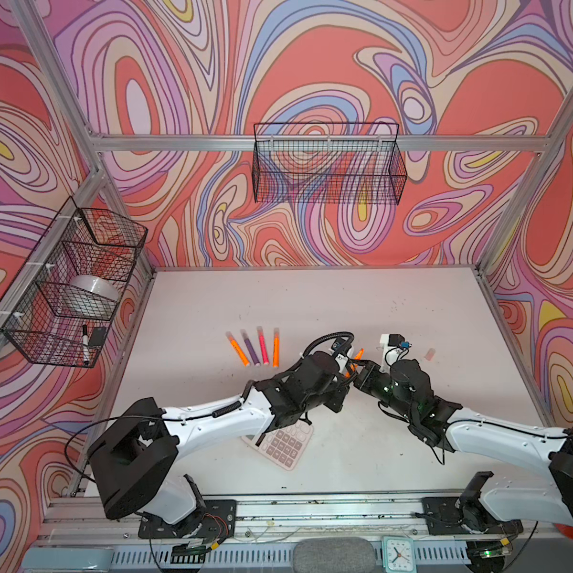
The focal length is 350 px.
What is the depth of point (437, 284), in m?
1.256
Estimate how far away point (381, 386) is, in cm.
73.3
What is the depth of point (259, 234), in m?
1.179
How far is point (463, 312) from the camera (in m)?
1.124
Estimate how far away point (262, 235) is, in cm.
117.8
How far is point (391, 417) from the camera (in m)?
0.715
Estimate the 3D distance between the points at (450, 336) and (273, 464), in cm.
64.0
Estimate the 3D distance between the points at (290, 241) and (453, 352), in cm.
62.6
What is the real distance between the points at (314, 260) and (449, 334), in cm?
51.8
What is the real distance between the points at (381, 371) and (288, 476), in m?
0.325
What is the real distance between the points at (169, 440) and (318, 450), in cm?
47.2
